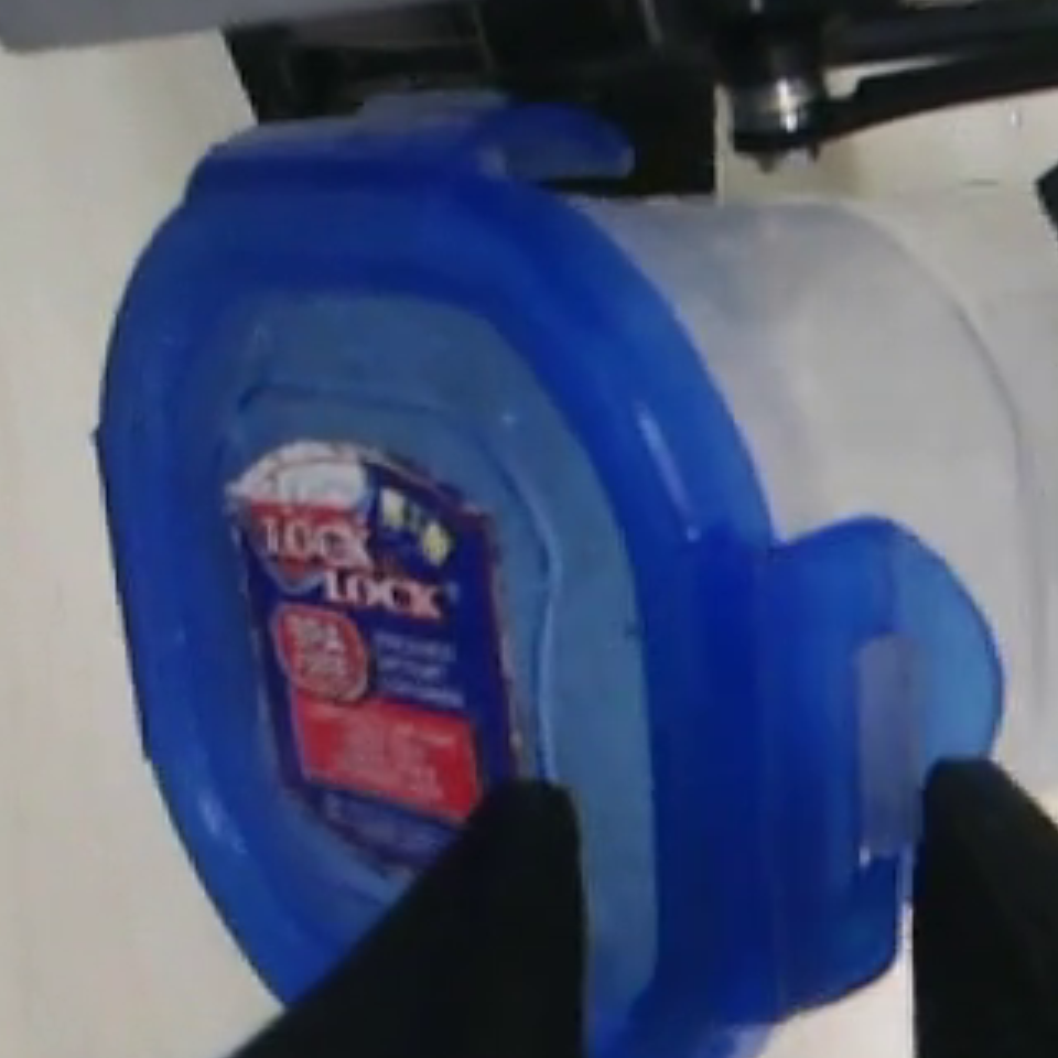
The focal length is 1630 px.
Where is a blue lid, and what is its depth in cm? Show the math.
Location: (451, 547)
Endpoints: (178, 212), (786, 1012)
Size in the image = √((786 − 178)² + (1012 − 212)²) = 1005 px
Actual size ≈ 7.6 cm
Distance = focal length × actual size / size in the image = 1630 × 7.6 / 1005 = 12.3 cm
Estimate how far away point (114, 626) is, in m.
0.27
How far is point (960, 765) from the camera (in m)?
0.12
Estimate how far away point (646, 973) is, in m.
0.12
